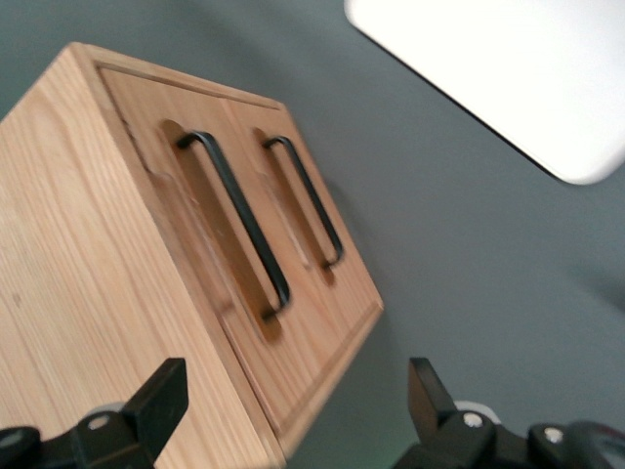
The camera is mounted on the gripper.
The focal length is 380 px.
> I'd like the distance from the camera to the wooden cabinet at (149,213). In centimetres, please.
25.6 cm
